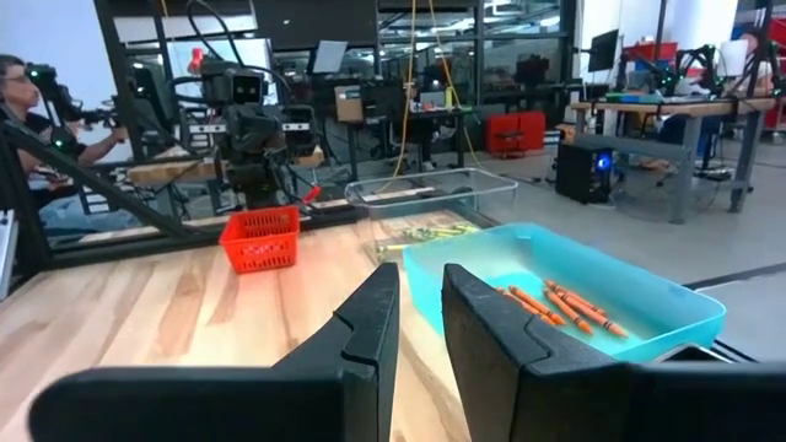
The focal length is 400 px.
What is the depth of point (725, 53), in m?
2.905
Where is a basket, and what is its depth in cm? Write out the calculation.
Location: (258, 241)
Endpoints: (223, 245), (297, 234)
Span in the image = sqrt((297 - 223)^2 + (245 - 234)^2) = 75 px
Physical span ≈ 10.4 cm
Depth = focal length * physical span / span in the image = 400 * 10.4 / 75 = 55.5 cm
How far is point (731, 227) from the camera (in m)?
2.688
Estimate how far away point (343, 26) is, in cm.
446.5
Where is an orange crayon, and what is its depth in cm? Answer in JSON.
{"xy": [553, 295], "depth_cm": 45.8}
